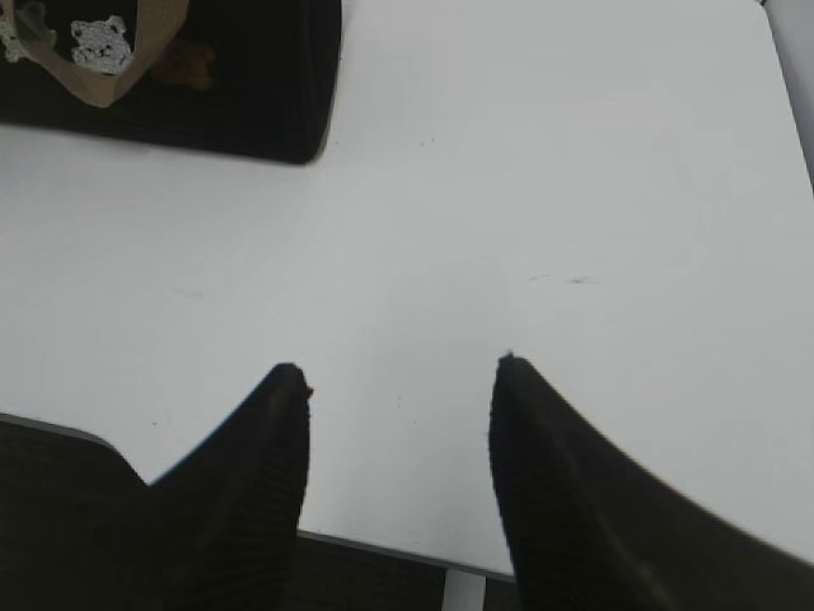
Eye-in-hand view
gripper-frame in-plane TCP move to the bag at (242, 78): left: 91 mm / up: 29 mm
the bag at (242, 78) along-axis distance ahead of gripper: 293 mm
